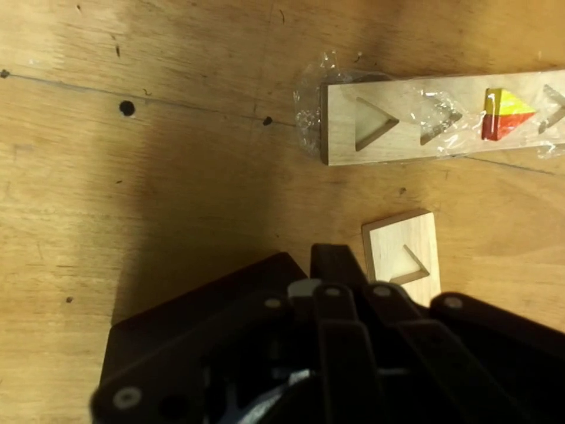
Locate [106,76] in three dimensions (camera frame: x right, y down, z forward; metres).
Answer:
(-0.105, -0.081, 0.252)

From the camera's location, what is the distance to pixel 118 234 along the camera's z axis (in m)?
0.28

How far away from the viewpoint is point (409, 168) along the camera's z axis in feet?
1.07

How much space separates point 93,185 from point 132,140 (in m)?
0.04

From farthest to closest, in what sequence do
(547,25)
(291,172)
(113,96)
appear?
1. (547,25)
2. (291,172)
3. (113,96)

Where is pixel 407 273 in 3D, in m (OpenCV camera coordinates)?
(0.097, 0.048, 0.344)

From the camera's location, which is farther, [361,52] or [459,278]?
[459,278]

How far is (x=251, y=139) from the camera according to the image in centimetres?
28.6

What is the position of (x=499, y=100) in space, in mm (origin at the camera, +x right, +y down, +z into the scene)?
(144, -75, 300)

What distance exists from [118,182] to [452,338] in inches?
8.90

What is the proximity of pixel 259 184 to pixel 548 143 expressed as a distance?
8.61 inches

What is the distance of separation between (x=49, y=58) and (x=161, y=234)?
0.12 m

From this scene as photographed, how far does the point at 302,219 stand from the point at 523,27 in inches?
8.21

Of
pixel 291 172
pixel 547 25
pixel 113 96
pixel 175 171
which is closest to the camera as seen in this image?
pixel 113 96

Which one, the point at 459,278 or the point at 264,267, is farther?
the point at 459,278

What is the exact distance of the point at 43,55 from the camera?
9.46 inches

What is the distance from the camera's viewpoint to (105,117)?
0.26m

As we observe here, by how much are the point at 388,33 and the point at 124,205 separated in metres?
0.21

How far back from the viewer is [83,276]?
0.28 meters

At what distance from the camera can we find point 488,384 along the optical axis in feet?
0.28

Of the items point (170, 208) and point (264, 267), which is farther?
point (264, 267)

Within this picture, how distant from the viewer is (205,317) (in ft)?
0.89

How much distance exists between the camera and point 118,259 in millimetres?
281
